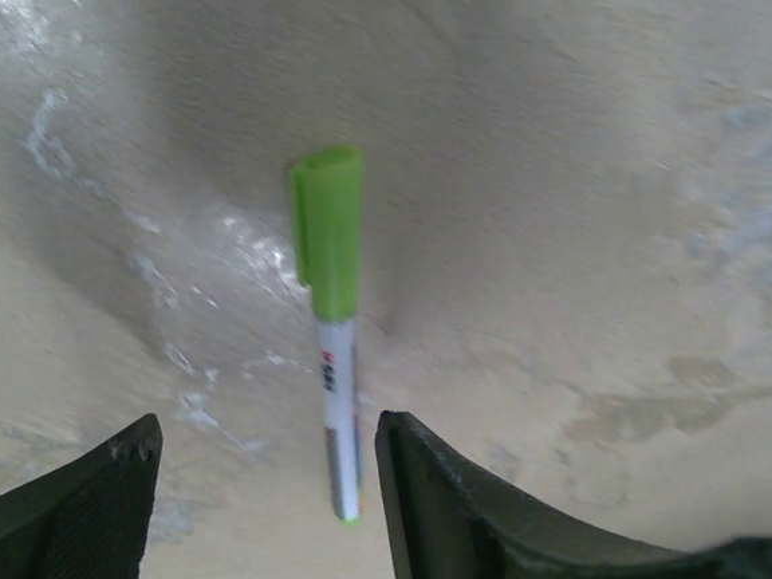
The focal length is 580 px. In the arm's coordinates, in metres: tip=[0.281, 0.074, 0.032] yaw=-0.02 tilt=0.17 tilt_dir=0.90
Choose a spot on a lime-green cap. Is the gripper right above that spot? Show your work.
Lime-green cap: at (327, 173)
Going straight down, the gripper lands at: (275, 372)
Error right in the image ≈ 0.013 m
Error up in the image ≈ 0.061 m
Image right, in the arm's axes = (cos(yaw), sin(yaw)) = (cos(-0.02), sin(-0.02)) = (1.000, -0.020)
Image up, in the arm's axes = (-sin(yaw), cos(yaw)) = (0.020, 1.000)
Move = error right × image right + error up × image up = 0.013 × (1.000, -0.020) + 0.061 × (0.020, 1.000) = (0.014, 0.061) m
Target = tip + move = (0.281, 0.074) + (0.014, 0.061) = (0.295, 0.135) m
Distance to move = √(0.014² + 0.061²) = 0.063 m
Lined up (within 0.02 m)? 0.063 ≥ 0.02, so no
